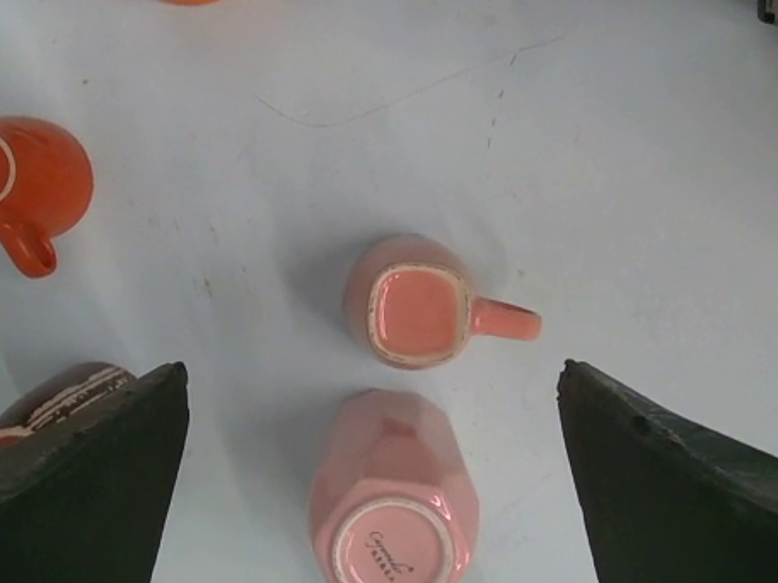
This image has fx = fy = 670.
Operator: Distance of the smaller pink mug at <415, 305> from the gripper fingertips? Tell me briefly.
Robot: 0.128 m away.
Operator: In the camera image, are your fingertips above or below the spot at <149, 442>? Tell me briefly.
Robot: In the camera image, the fingertips are above the spot at <149, 442>.
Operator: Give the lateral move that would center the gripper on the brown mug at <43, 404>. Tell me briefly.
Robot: About 0.152 m left, I think.
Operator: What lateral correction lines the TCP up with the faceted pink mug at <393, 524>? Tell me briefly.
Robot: 0.007 m right or so.
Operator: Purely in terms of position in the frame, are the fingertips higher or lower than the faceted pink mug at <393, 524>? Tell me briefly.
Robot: The fingertips are higher in the frame.
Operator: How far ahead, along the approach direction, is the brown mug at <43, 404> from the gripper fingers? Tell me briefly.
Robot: The brown mug at <43, 404> is 0.074 m ahead.
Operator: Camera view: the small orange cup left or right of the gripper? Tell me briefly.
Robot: Left for the small orange cup.
